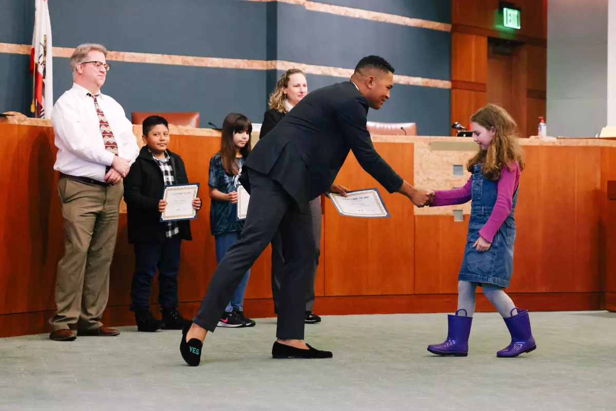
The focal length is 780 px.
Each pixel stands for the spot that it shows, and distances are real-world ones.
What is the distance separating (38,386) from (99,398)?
343 millimetres

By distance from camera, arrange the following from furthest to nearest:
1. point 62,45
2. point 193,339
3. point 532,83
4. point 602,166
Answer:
point 532,83 → point 62,45 → point 602,166 → point 193,339

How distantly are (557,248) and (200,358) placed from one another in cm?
315

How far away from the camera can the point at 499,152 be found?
359 cm

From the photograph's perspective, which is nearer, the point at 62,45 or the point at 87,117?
the point at 87,117

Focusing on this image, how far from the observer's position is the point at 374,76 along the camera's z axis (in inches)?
138

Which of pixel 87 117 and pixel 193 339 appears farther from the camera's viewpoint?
pixel 87 117

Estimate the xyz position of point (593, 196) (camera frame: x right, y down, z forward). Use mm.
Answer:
(2061, -65, 5605)

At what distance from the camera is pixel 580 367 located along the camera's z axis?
3291 mm

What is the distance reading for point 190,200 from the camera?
14.4ft

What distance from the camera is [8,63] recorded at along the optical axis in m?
7.74

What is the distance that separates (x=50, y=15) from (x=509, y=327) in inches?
239

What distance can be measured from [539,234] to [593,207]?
0.48 m

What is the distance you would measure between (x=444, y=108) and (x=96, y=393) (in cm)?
839

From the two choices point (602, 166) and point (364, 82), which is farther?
point (602, 166)

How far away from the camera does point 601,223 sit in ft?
18.5

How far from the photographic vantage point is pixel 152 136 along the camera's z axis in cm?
441

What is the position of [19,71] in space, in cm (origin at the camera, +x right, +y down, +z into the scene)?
(-290, -134, 779)

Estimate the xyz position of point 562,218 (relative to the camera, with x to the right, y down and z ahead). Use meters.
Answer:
(1.82, 0.09, 5.54)

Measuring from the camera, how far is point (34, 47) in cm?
746

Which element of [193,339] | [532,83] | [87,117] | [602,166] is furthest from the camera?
[532,83]

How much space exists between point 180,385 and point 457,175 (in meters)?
3.05

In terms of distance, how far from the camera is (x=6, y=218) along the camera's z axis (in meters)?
4.12
